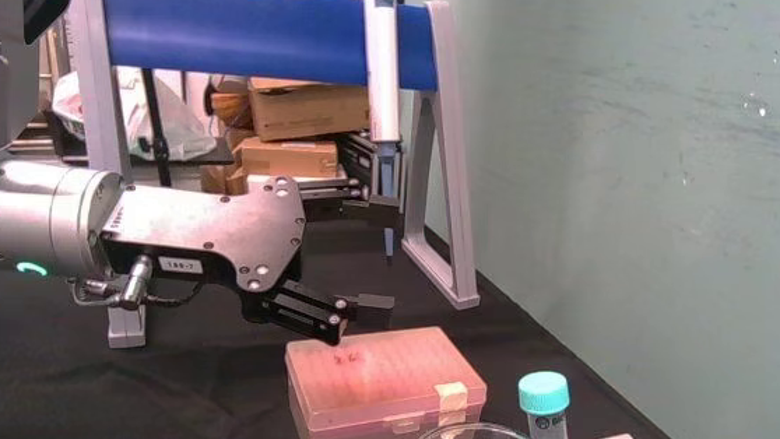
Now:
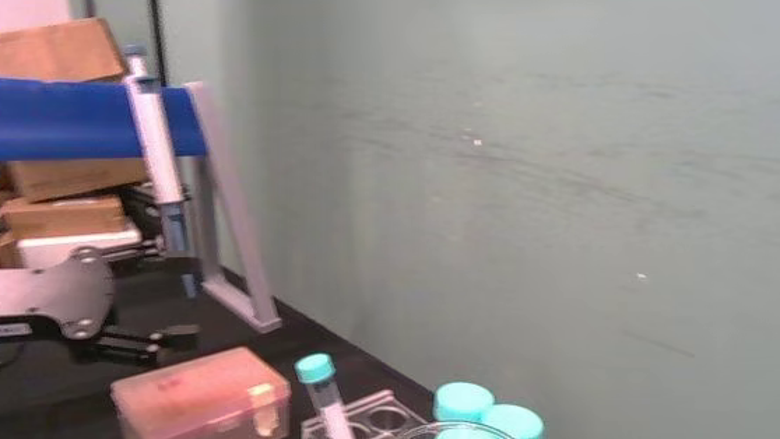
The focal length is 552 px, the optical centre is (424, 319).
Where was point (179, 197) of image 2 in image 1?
[395, 138]
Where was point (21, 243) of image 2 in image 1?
[249, 178]
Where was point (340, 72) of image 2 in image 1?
[590, 19]
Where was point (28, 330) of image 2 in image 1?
[200, 269]
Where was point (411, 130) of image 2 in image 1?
[669, 93]
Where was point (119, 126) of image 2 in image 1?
[349, 47]
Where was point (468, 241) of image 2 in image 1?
[718, 238]
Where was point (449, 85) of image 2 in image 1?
[737, 36]
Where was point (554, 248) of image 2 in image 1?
out of view
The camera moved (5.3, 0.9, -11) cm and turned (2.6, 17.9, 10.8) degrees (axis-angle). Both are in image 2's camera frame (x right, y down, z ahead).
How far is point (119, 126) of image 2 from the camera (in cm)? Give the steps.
Match in image 1: (349, 47)
Lens distortion: small
With the camera's turn undone = (349, 47) rotated by (-2.6, -17.9, -10.8) degrees = (109, 86)
Disparity in y = 86 − 126 = -40 px
Pixels from centre = 86 − 319 = -233 px
Depth = (focal length × move down − pixels from centre × move ahead) ÷ disparity = (552 × 0.9 − (-233) × (-11)) ÷ (-40) = (496.8 − 2563) ÷ (-40) = -2066.2 ÷ (-40) = 51.7 cm
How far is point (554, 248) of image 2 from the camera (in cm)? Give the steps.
Match in image 1: out of view, so can't triangulate
Depth by eye ≈ 83.2 cm
